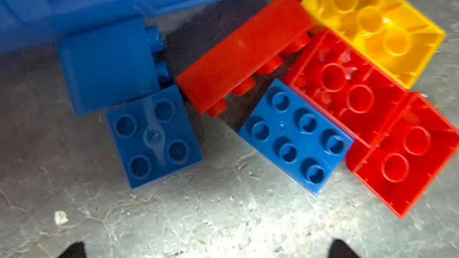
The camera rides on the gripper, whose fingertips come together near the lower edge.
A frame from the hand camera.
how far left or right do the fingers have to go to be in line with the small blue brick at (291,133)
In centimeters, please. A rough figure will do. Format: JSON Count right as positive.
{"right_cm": 4}

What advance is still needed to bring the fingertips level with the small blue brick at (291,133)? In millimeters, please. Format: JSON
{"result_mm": 54}

